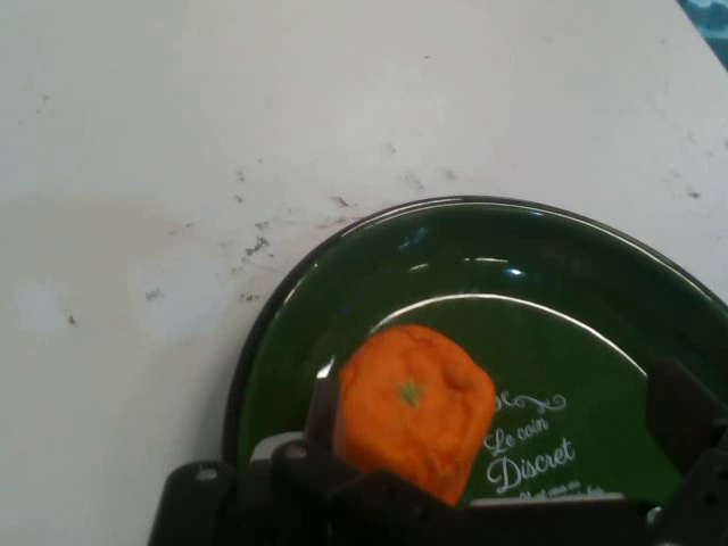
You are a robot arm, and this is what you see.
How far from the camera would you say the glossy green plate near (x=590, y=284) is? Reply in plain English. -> I'd say 30.8 cm.
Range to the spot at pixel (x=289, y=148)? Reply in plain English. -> Around 33.8 cm.
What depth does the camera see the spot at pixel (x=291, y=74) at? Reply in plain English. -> Maybe 37.0 cm.
